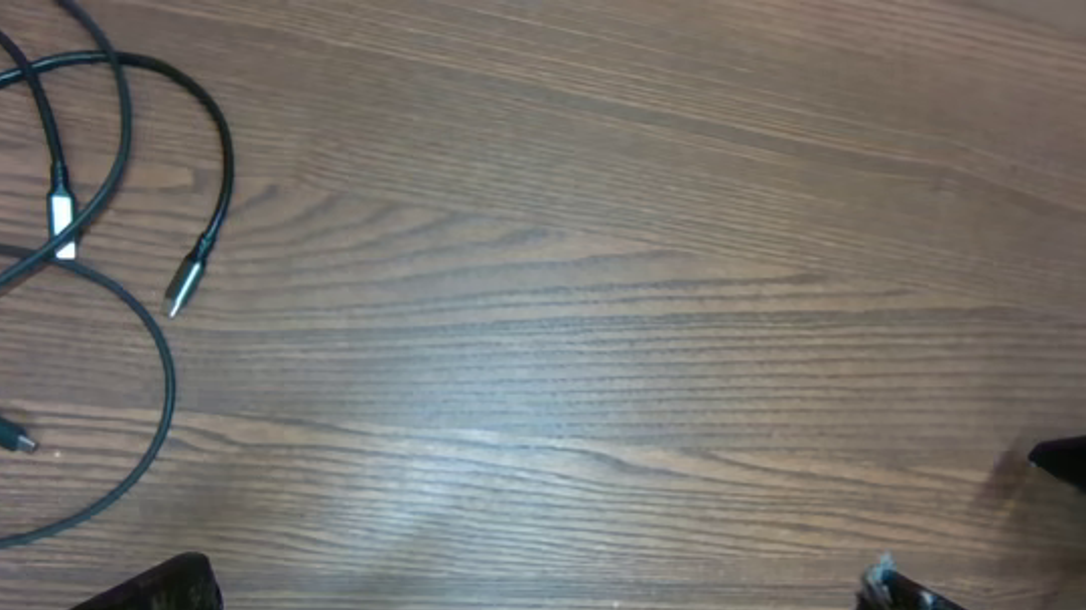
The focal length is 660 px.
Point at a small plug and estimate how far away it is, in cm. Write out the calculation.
Position in the image: (186, 282)
Edge pixels: (167, 314), (199, 258)
Size in pixels = √((199 - 167)² + (314 - 258)²) = 64 px
True size ≈ 3.1 cm
Distance from the camera = focal length · true size / size in pixels = 660 · 3.1 / 64 = 32.0 cm
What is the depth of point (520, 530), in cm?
33.9
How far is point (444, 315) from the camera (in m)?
0.351
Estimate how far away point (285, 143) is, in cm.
34.6
